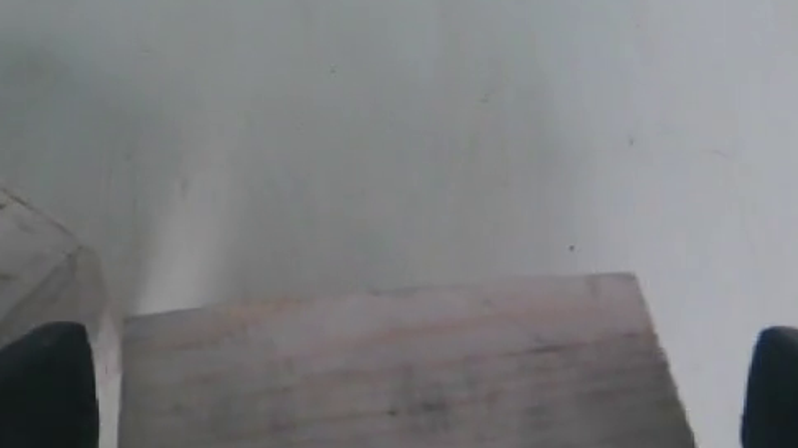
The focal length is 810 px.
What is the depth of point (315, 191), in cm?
22.6
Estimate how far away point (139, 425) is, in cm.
10.6
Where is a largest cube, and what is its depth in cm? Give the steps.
Location: (398, 420)
Opposite edges: (124, 429), (688, 429)
Size in pixels = 688 − 124 = 564 px
True size ≈ 7.7 cm
Depth = focal length × true size / size in pixels = 810 × 7.7 / 564 = 11.1 cm
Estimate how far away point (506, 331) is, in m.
0.12
